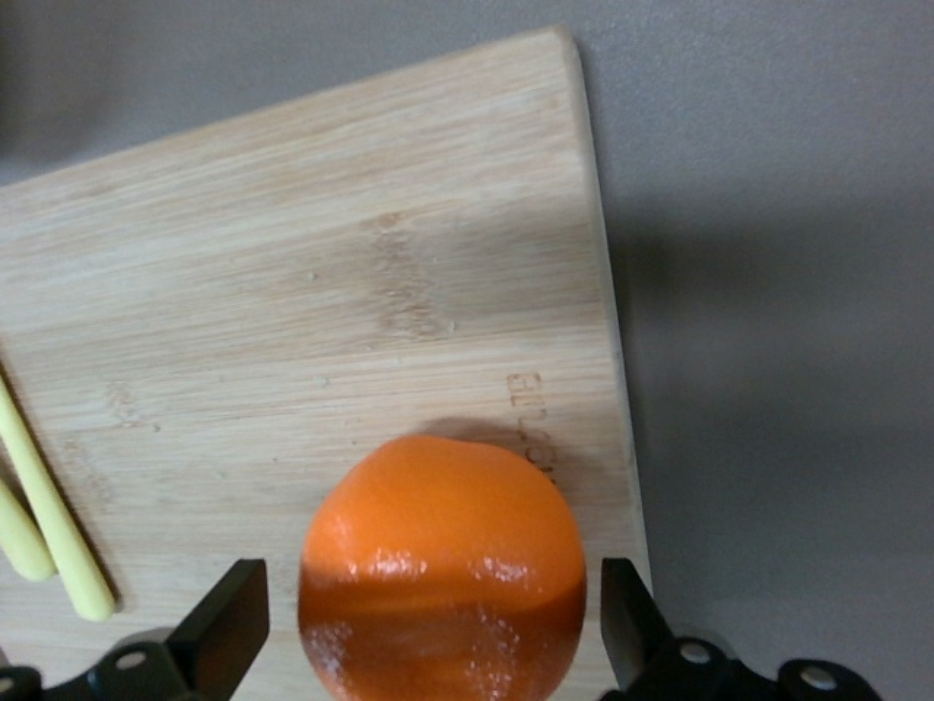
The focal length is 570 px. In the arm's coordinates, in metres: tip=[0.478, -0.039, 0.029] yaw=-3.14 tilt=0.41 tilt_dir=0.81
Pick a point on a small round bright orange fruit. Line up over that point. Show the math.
Small round bright orange fruit: pixel (442, 590)
Where the gripper would land: (459, 524)
Gap right in the picture ≈ 0.015 m (measured parallel to the ground, though from here the point appears left of the landing spot)
Gap up in the picture ≈ 0.028 m (measured parallel to the ground, though from here the point appears below the landing spot)
Picture right, in the arm's axes = (cos(yaw), sin(yaw)) = (cos(-3.14), sin(-3.14)) = (-1.000, -0.002)
Picture up, in the arm's axes = (-sin(yaw), cos(yaw)) = (0.002, -1.000)
Move = gap right × picture right + gap up × picture up = 0.015 × (-1.000, -0.002) + 0.028 × (0.002, -1.000) = (-0.015, -0.028) m
New position = tip + move = (0.478, -0.039) + (-0.015, -0.028) = (0.463, -0.067) m
Length of the move = √((-0.015)² + (-0.028)²) = 0.032 m
Lined up to begin with (within 0.02 m)? 0.032 ≥ 0.02, so no
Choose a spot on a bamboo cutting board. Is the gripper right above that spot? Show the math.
Bamboo cutting board: pixel (244, 300)
Where the gripper would land: (459, 524)
Gap right in the picture ≈ -0.069 m
Gap up in the picture ≈ 0.070 m
Picture right, in the arm's axes = (cos(yaw), sin(yaw)) = (cos(-3.14), sin(-3.14)) = (-1.000, -0.002)
Picture up, in the arm's axes = (-sin(yaw), cos(yaw)) = (0.002, -1.000)
Move = gap right × picture right + gap up × picture up = -0.069 × (-1.000, -0.002) + 0.070 × (0.002, -1.000) = (0.069, -0.070) m
New position = tip + move = (0.478, -0.039) + (0.069, -0.070) = (0.547, -0.109) m
Length of the move = √(0.069² + (-0.070)²) = 0.098 m
Lined up (within 0.02 m)? 0.098 ≥ 0.02, so no
